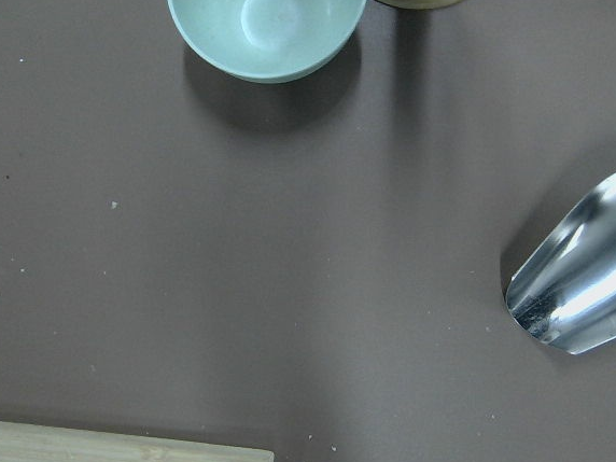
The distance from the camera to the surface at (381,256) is 37.1 cm.
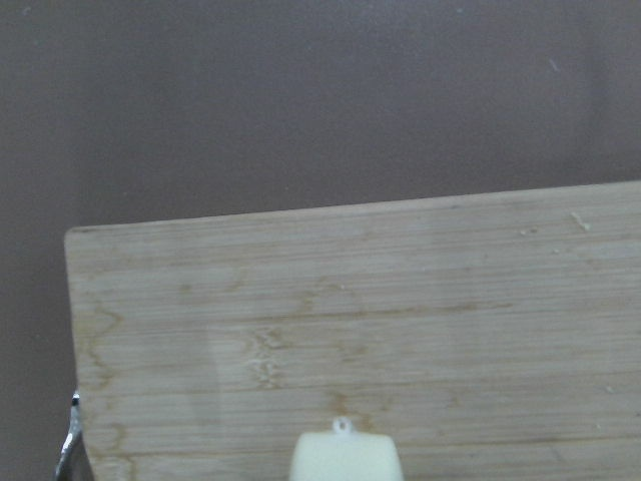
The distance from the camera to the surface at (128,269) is 17.1 cm.
